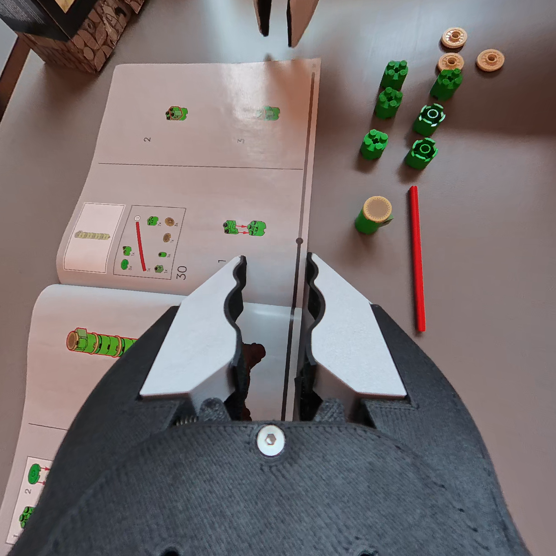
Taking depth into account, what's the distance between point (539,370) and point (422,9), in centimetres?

27.2 centimetres

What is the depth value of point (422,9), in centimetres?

18.4 centimetres

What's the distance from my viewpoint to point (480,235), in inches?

5.9 inches

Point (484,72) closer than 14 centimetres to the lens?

no

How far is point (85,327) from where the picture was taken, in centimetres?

15.2 centimetres

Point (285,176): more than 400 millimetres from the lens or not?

no

